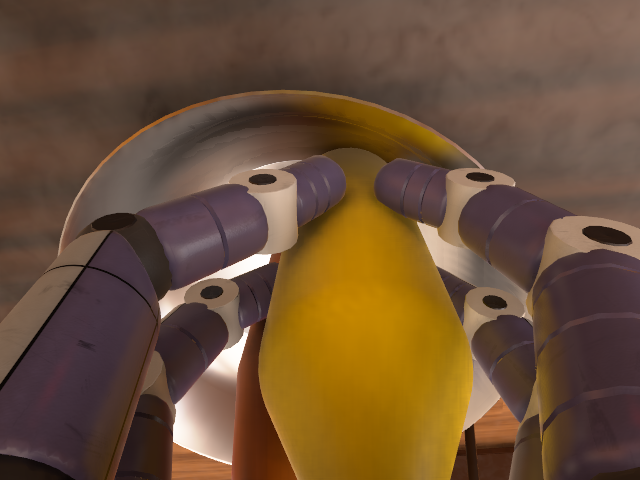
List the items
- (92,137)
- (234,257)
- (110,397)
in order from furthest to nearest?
(92,137) > (234,257) > (110,397)

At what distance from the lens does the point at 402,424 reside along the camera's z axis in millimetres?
96

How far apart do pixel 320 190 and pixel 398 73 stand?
0.142 meters

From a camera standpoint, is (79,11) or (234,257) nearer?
(234,257)

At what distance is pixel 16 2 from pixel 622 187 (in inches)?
17.03

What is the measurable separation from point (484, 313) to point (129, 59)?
0.874ft

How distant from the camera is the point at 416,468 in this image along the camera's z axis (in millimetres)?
92

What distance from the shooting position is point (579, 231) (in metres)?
0.110

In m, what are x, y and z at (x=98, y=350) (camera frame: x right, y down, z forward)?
(-0.042, 0.021, 0.074)

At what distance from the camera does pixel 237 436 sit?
0.542 feet

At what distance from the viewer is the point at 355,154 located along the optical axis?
0.243m

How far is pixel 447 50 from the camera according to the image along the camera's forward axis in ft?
0.824

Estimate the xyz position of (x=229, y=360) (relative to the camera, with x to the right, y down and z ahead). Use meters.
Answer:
(-0.082, 0.110, 0.356)

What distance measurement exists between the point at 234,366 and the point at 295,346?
0.267 m

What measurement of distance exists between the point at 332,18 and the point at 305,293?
197 mm

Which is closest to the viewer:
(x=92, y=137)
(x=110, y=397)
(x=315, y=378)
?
(x=110, y=397)

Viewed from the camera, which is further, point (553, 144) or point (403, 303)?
point (553, 144)

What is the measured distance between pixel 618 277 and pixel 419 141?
0.137 meters

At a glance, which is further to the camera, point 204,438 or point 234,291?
point 204,438

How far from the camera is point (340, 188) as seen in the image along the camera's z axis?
0.564ft

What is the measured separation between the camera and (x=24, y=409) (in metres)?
0.058

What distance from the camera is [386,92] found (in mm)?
265

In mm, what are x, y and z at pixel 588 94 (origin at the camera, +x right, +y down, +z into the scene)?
(179, -97, 260)
